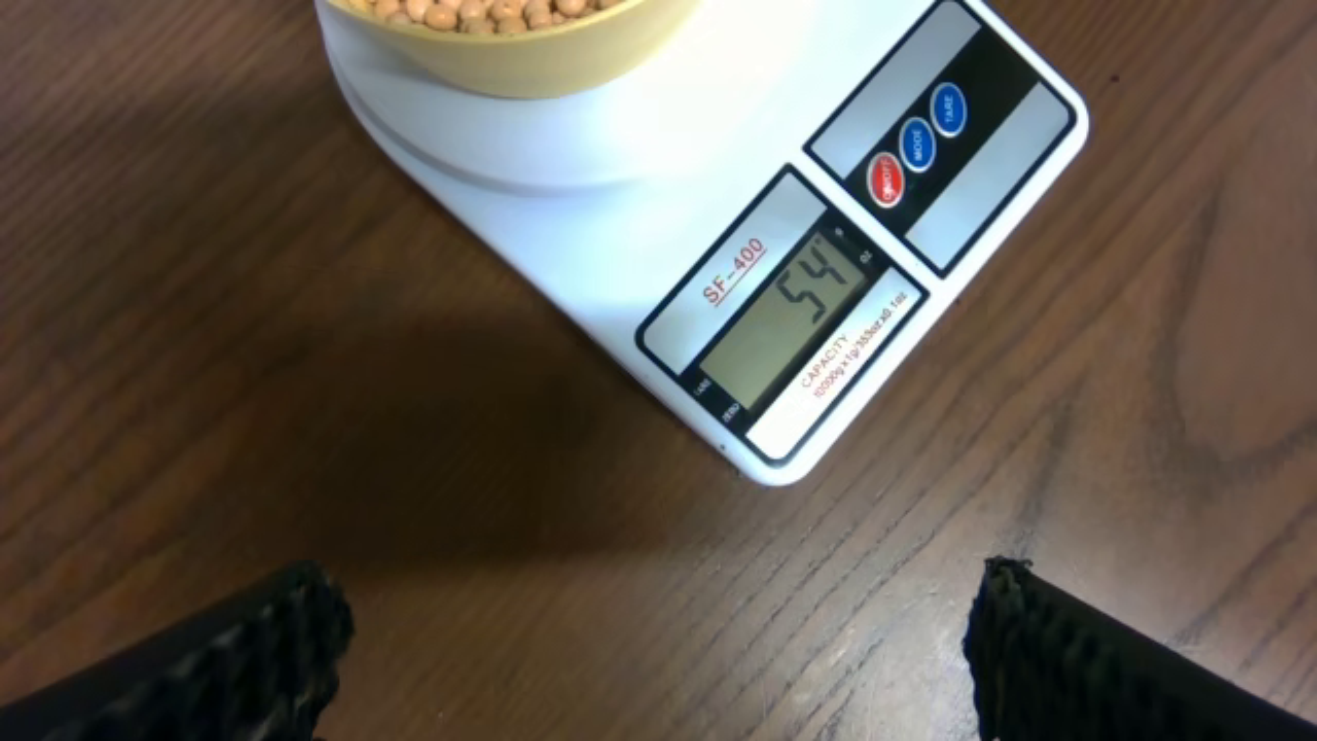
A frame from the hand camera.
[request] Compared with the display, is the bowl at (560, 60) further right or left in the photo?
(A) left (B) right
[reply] A
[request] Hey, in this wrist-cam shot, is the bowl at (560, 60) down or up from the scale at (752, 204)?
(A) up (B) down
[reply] A
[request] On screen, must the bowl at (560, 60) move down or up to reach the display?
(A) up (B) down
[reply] B
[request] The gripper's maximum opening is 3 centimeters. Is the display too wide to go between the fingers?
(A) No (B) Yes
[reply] A
